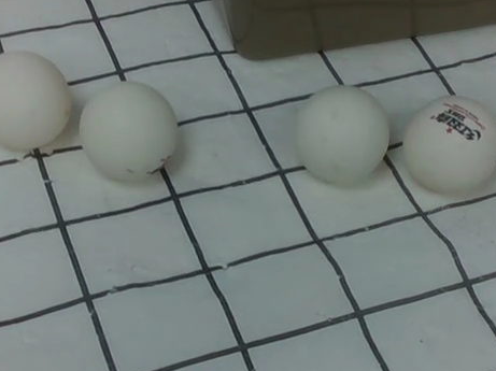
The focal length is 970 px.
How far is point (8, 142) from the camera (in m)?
0.409
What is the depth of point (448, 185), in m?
0.411
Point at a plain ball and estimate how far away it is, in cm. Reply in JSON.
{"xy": [129, 129], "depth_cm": 39.1}
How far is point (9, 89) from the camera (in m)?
0.398
